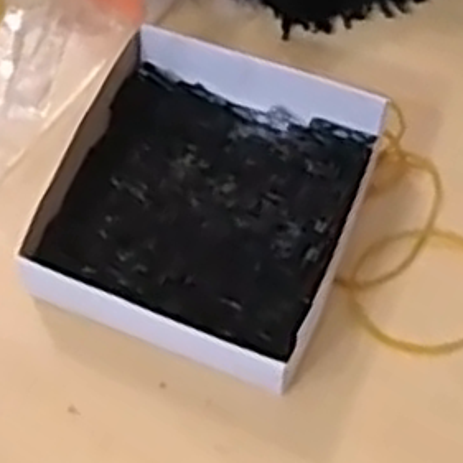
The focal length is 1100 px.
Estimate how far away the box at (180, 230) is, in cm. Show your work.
Endpoints: (260, 58), (146, 342)
True span ≈ 10.7 cm
Apparent span = √((260 − 146)² + (342 − 58)²) = 306 px
Depth = focal length × true span / apparent span = 1100 × 10.7 / 306 = 38.5 cm
